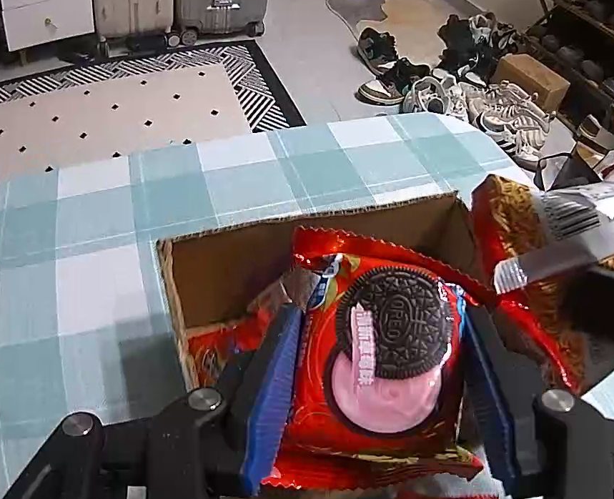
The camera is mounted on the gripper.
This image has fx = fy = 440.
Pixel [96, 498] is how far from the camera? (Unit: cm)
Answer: 6.4 cm
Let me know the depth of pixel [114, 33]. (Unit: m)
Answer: 1.327 m
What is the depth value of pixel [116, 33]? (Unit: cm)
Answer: 132.8 cm
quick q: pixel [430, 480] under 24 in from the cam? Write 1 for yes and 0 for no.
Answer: 1
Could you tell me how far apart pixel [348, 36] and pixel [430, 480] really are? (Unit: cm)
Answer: 172.5 cm
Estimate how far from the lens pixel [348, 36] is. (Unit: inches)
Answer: 64.9 in
